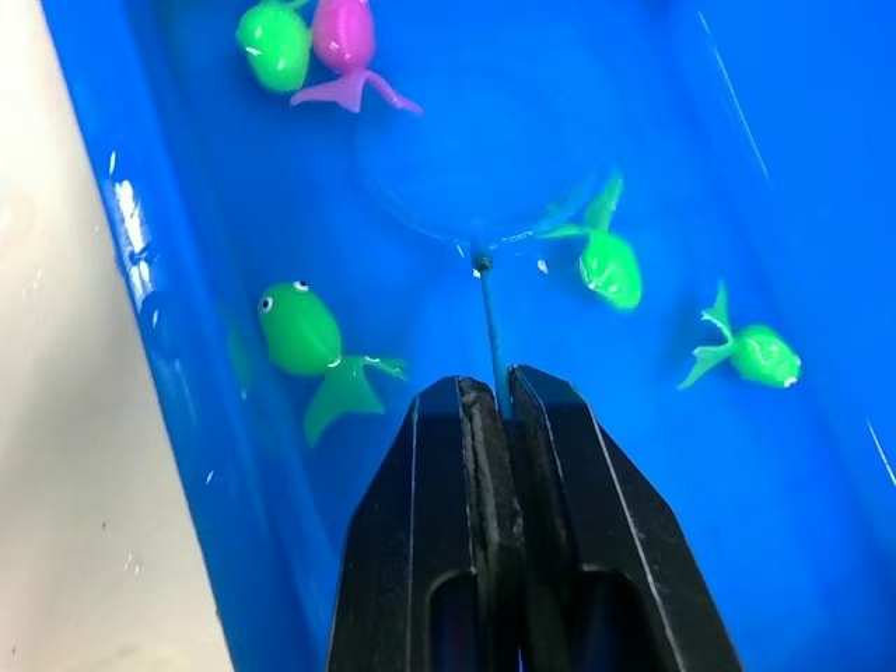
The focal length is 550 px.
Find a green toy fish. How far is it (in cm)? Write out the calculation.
Location: (272, 34)
Edge pixels: (241, 46), (311, 46)
Span in the image = 311 - 241 = 70 px
Real span ~ 1.9 cm
Distance = focal length * real span / span in the image = 550 * 1.9 / 70 = 14.9 cm
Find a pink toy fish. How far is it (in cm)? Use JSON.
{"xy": [343, 56], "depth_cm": 15.2}
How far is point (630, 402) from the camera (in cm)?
16.4
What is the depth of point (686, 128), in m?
0.187
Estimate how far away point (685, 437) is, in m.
0.165
